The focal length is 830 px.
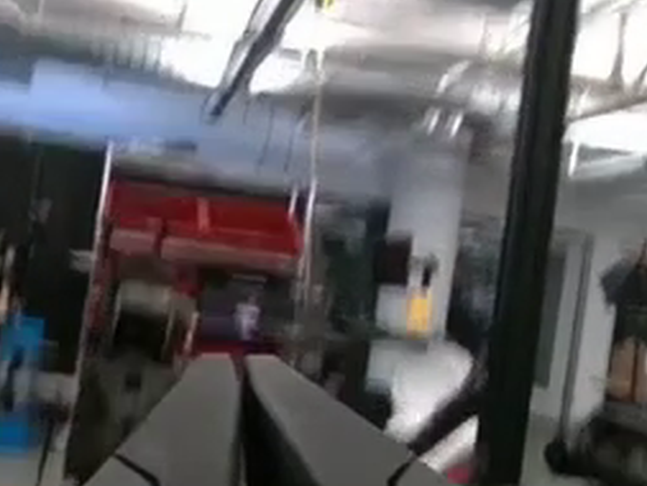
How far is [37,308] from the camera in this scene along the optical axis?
4559 millimetres

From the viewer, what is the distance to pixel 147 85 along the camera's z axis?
16.653 feet

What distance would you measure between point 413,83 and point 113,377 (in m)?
4.995

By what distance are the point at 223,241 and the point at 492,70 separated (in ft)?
6.520

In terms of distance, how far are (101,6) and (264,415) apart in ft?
16.103

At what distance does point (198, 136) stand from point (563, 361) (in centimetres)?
278.3

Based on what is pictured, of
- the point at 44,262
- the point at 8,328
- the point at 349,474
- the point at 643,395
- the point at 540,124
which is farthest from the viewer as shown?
the point at 643,395

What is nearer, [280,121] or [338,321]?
[338,321]

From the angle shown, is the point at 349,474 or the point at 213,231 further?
the point at 213,231

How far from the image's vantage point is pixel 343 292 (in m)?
4.975

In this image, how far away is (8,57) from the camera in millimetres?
4930

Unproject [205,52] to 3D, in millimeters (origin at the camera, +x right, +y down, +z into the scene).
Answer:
(-722, -1157, 5004)

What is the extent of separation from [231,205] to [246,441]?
15.877 feet

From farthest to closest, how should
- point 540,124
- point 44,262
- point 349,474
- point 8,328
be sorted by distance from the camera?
point 44,262 > point 8,328 > point 540,124 > point 349,474

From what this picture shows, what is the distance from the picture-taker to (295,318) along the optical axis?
4.724m

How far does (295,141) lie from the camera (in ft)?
17.127

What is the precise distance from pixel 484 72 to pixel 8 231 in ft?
10.081

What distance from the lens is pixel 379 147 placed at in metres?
5.309

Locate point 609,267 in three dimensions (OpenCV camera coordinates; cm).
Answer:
(181.1, 16.0, 578.5)

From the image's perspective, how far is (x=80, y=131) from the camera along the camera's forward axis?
16.228 ft

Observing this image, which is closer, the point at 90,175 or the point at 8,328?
the point at 8,328

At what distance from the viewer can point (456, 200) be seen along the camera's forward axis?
17.478ft

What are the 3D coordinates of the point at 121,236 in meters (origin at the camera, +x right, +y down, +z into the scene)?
(-1.125, -0.037, 4.497)
